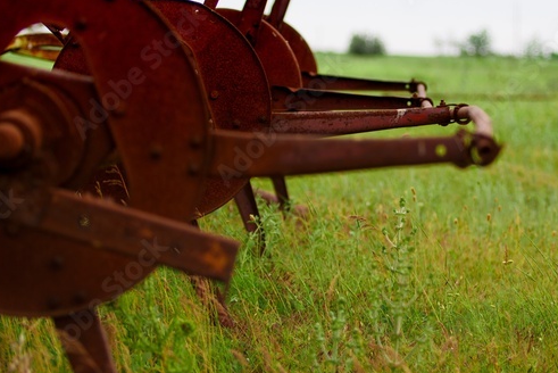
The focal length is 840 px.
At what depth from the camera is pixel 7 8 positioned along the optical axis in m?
2.71

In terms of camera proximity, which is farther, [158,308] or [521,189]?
[521,189]

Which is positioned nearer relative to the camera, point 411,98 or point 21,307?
point 21,307

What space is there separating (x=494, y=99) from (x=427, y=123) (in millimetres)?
11568

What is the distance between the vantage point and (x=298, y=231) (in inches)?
246

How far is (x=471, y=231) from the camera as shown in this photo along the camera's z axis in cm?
610

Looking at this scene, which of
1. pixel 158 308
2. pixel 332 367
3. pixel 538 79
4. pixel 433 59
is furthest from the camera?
pixel 433 59

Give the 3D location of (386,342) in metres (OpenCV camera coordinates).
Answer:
(0.54, 0.77, 4.21)

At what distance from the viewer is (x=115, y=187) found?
15.1ft

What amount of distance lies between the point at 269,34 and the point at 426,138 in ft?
9.41

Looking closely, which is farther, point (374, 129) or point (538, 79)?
point (538, 79)

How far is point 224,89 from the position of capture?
4265 mm

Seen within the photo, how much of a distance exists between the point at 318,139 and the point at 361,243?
3212mm

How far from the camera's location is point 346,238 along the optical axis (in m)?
5.81

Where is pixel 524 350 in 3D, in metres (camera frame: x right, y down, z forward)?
(1.19, 0.80, 4.02)

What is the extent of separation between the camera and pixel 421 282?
496 cm

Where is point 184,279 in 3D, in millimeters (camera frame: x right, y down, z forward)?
(-533, 528, 5015)

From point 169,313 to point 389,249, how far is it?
1.39 metres

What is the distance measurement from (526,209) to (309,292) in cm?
303

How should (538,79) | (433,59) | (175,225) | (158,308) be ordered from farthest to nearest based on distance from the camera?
1. (433,59)
2. (538,79)
3. (158,308)
4. (175,225)

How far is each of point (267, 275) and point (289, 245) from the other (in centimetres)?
68

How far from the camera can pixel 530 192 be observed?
814cm

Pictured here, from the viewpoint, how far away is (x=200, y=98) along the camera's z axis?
2.62 meters
